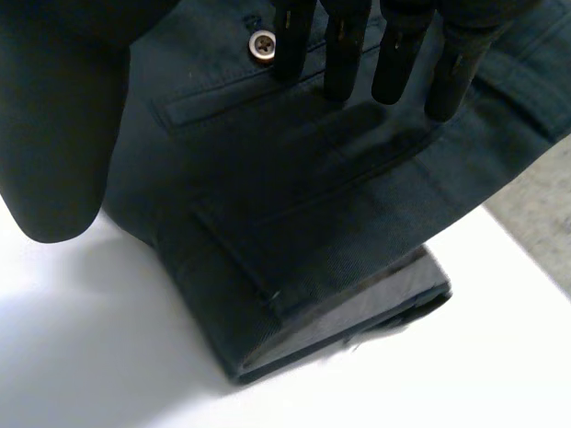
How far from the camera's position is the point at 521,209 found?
589 mm

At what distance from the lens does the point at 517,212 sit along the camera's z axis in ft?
1.95

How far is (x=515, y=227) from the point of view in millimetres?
596

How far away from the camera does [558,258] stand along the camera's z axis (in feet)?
1.83

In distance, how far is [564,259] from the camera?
0.55 m

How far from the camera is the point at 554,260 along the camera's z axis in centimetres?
56.1

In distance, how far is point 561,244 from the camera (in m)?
0.56

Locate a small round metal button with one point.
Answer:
(260, 42)
